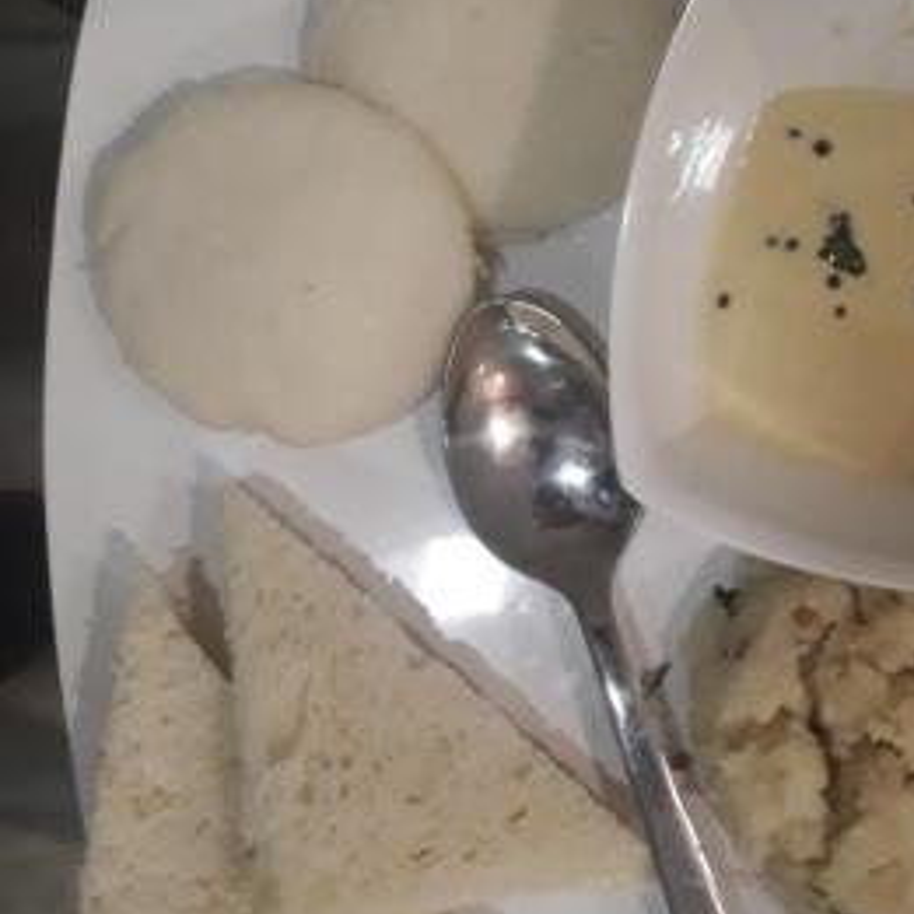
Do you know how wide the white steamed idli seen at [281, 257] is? 6.9 centimeters
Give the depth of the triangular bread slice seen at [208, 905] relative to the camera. 47.0 centimeters
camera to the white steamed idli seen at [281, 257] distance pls 45.2 centimeters
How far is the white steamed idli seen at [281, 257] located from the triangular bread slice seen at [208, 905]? 12.1 centimeters
